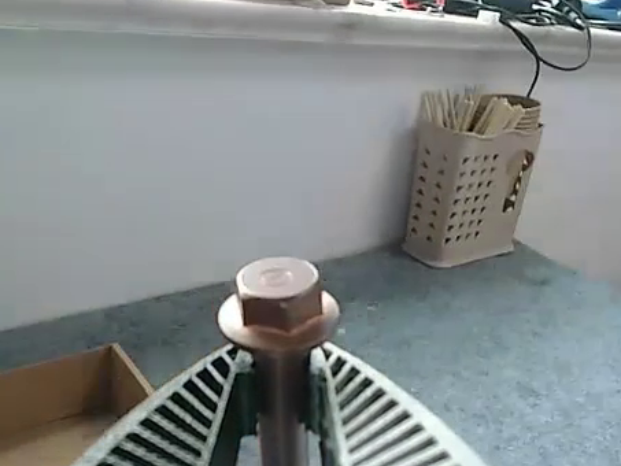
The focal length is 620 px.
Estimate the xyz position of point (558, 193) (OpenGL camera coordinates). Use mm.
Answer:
(361, 56, -910)

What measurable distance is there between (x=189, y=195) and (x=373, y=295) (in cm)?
21.2

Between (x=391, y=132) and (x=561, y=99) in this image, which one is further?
(x=561, y=99)

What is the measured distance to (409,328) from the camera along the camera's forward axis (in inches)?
22.79

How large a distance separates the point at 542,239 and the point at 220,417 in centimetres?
90.2

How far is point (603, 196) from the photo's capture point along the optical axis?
3.258 ft

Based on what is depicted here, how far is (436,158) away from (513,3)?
0.717 ft

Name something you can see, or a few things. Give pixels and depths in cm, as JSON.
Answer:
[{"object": "cardboard box", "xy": [2, 392], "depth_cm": 37.9}, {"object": "bolt", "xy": [277, 410], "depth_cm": 11.3}]

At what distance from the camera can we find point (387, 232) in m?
0.743

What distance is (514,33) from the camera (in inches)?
27.75

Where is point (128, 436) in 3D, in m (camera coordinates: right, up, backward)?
(-0.030, -0.034, -0.101)

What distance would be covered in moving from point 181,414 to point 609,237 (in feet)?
3.594

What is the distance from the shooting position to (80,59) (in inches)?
18.26

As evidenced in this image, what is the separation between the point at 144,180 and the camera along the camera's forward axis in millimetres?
530

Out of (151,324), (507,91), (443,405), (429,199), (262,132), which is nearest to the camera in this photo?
(443,405)

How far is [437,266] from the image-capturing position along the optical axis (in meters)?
0.714

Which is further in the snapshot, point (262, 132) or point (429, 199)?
point (429, 199)

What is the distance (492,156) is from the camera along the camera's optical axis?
68.5 cm
